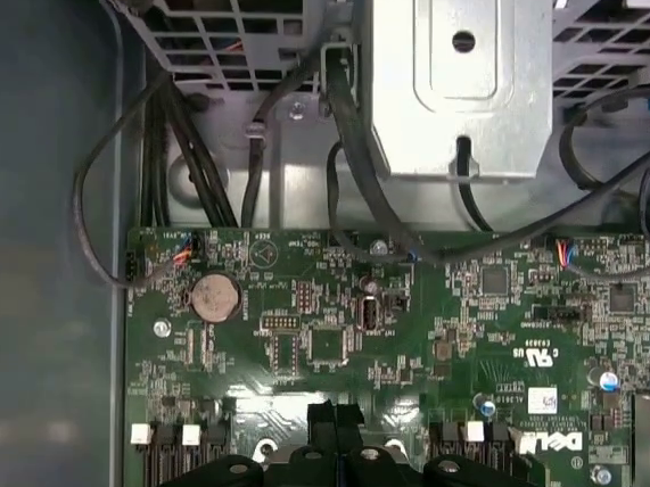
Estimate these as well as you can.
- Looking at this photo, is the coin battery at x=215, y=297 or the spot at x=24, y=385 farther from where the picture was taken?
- The coin battery at x=215, y=297 sits farther back.
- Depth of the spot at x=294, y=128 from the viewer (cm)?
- The depth is 21.4 centimetres.
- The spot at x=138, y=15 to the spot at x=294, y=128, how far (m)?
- About 0.089 metres.
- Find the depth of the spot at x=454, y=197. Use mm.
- Close to 217 millimetres.
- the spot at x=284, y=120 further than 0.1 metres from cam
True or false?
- true
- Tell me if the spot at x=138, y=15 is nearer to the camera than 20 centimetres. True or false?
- true
